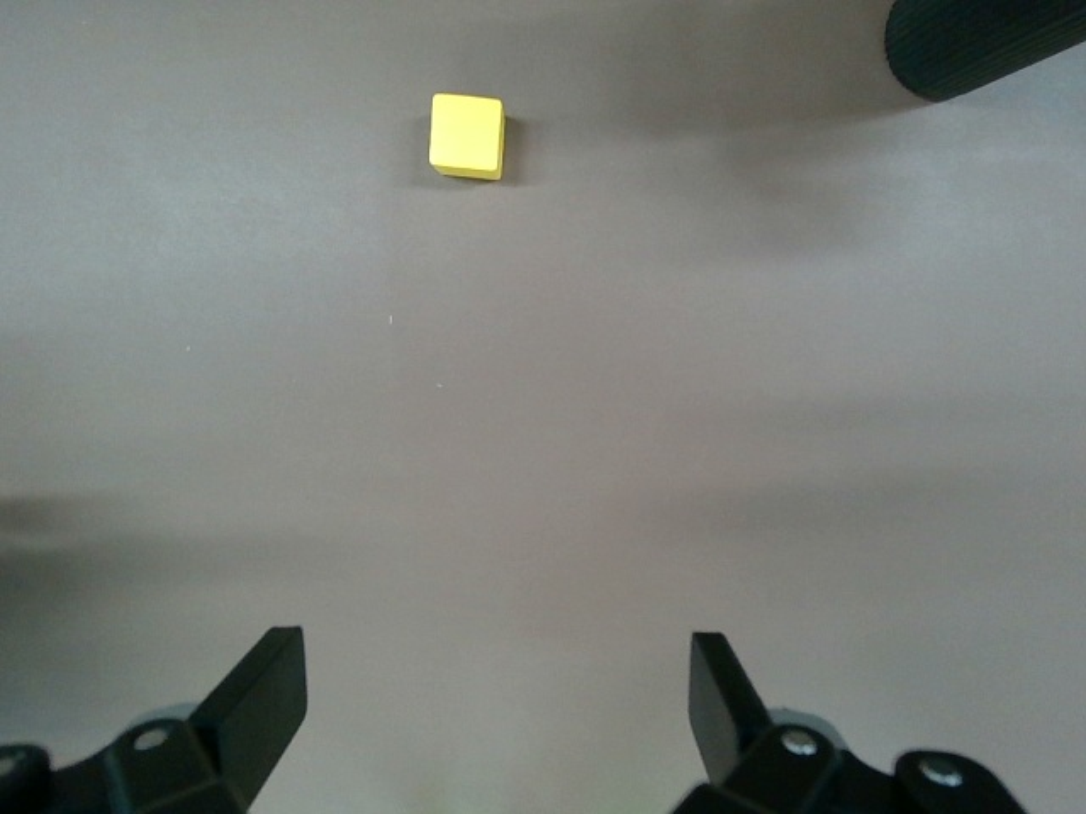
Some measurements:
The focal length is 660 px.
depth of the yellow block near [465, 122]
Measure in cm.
~47.2 centimeters

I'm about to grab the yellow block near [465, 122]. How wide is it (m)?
~0.051 meters

